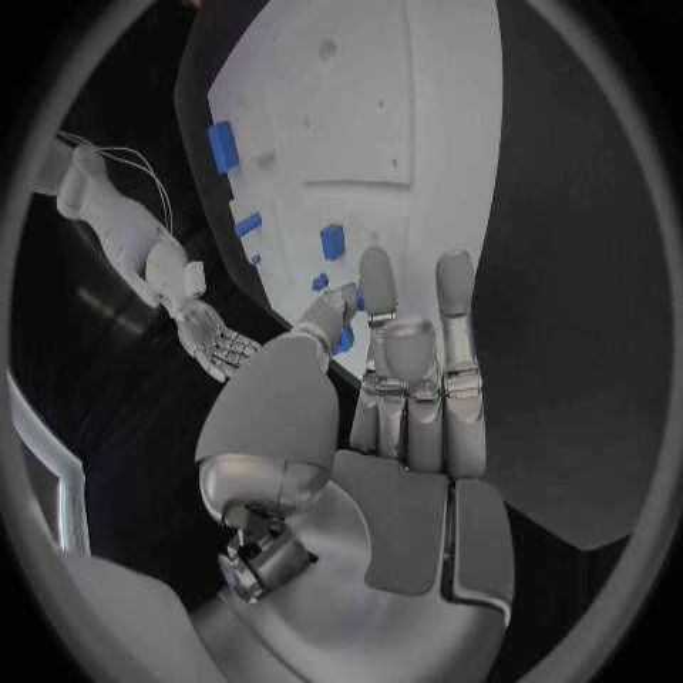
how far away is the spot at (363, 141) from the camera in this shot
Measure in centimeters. 10.4 centimeters
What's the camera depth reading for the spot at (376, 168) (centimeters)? 11.1 centimeters
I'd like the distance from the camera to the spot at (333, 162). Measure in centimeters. 12.8 centimeters
